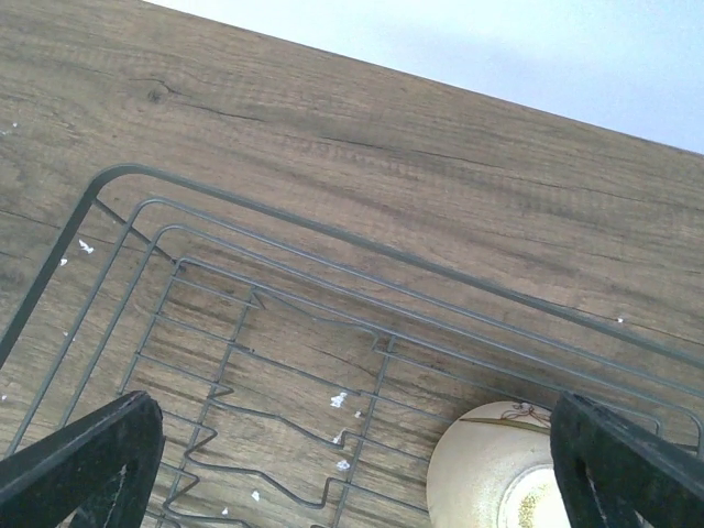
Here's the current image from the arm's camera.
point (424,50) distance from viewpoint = 14.0 in.
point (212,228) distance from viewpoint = 13.7 in.
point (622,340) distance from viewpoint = 13.0 in.
